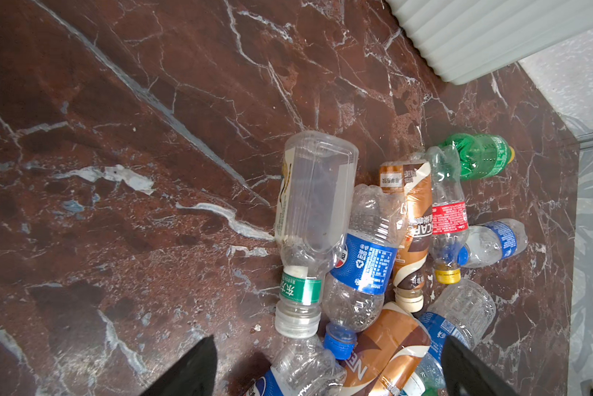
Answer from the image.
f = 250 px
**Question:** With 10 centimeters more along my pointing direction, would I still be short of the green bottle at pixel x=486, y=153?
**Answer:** yes

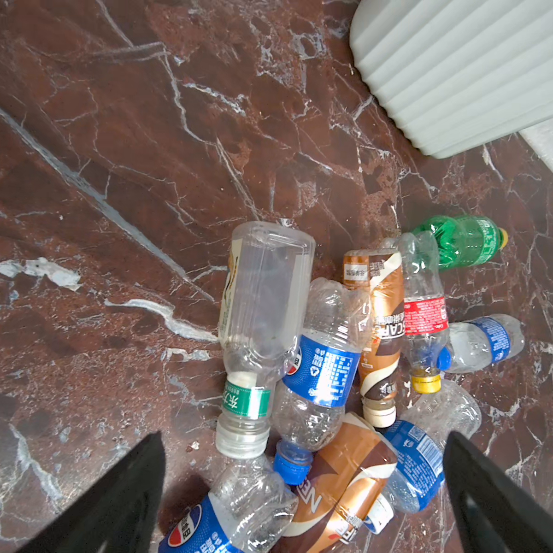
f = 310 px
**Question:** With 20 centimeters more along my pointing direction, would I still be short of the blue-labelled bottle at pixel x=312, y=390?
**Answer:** no

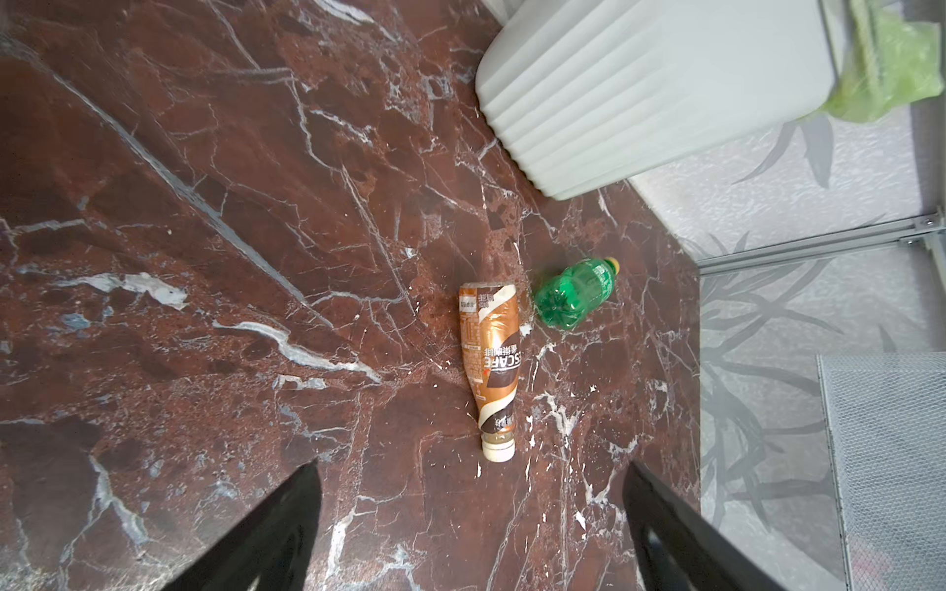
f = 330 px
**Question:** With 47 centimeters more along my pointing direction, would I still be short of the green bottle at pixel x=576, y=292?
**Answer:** no

